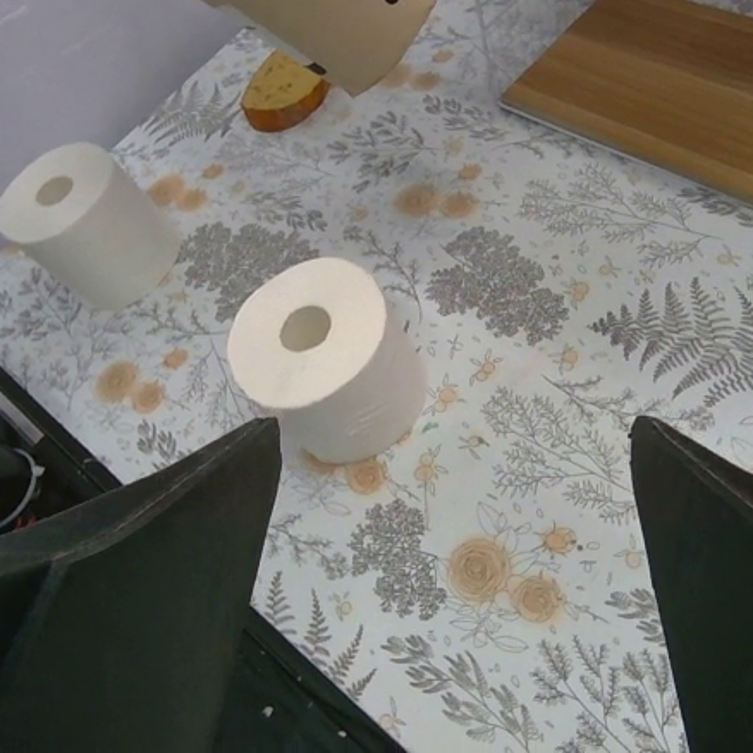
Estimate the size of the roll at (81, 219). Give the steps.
Real span ≈ 14.4 cm
Edge pixels: (29, 167), (151, 290)
Apparent span = √((151 − 29)² + (290 − 167)²) = 173 px
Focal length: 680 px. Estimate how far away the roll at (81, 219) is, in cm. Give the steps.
Depth = focal length × real span / apparent span = 680 × 14.4 / 173 = 56.6 cm
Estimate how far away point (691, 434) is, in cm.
44.6
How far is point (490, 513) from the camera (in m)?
0.450
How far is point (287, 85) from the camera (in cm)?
69.0
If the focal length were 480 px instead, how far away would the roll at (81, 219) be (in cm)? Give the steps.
Depth = focal length × real span / apparent span = 480 × 14.4 / 173 = 40.0 cm
